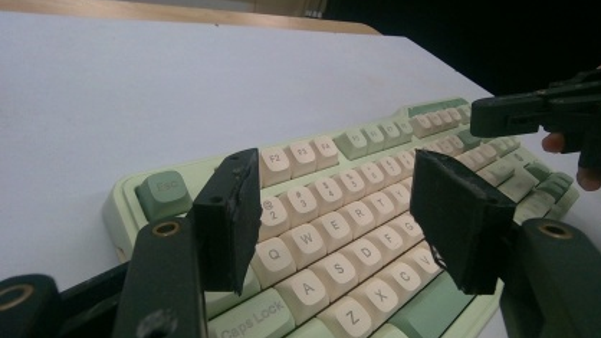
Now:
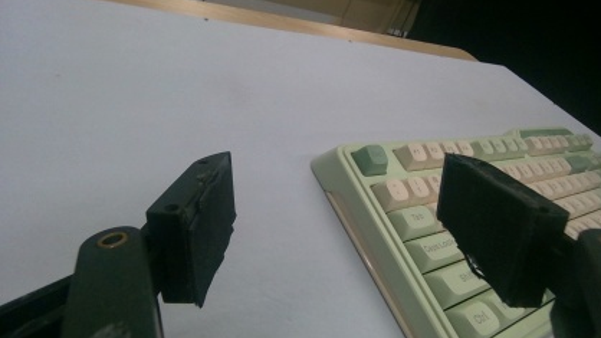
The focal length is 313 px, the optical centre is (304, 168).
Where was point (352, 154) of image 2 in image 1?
[137, 189]
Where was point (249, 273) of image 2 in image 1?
out of view
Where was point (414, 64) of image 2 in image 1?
[299, 44]
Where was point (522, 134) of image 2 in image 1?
[411, 112]
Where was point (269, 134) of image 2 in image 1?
[39, 171]
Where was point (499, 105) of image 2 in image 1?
[397, 80]
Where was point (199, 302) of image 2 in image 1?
on the gripper
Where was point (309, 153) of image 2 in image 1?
[108, 187]
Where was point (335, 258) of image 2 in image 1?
out of view
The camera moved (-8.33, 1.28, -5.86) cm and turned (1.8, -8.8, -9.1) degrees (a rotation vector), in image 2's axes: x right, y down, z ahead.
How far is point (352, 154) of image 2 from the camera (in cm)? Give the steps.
Same point in image 1: (137, 189)
Lens distortion: small
With the camera's turn undone = (137, 189) rotated by (-1.8, 8.8, 9.1) degrees = (192, 176)
Shift in x = 192 - 352 = -160 px
Pixels from centre = 192 - 304 = -112 px
Depth = (focal length * move right - pixels from centre * move ahead) / shift = (313 * (-8.33) - (-112) * (-5.86)) / (-160) = (-2607.29 - 656.32) / (-160) = -3263.61 / (-160) = 20.4 cm
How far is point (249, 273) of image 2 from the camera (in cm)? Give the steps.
Same point in image 1: out of view, so can't triangulate
Estimated depth: about 15.6 cm
